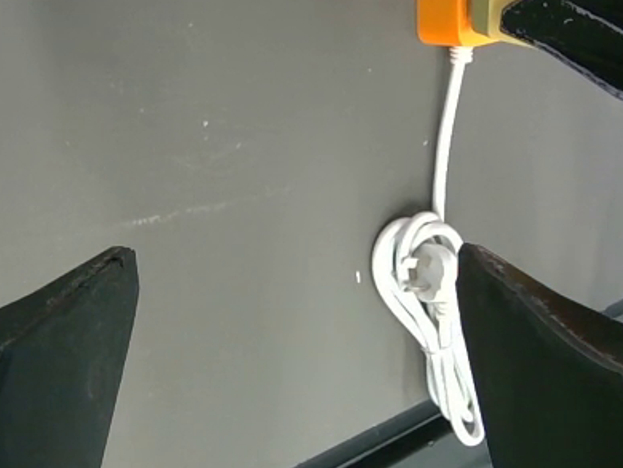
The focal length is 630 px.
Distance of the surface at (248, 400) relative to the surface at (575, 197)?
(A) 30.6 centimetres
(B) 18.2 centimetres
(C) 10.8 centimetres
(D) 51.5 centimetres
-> A
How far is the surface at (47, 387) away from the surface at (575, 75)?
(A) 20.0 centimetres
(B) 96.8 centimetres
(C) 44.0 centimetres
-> C
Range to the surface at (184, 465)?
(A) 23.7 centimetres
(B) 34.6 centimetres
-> B
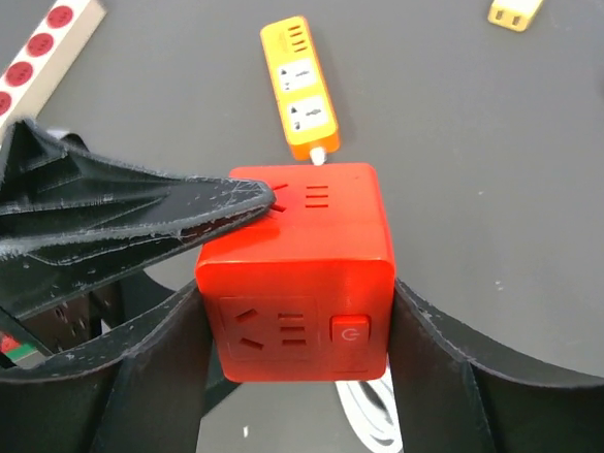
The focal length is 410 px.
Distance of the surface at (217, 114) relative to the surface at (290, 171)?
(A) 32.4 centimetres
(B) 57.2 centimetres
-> A
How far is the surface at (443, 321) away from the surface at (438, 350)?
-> 1.5 centimetres
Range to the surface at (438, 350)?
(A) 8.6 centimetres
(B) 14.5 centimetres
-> A
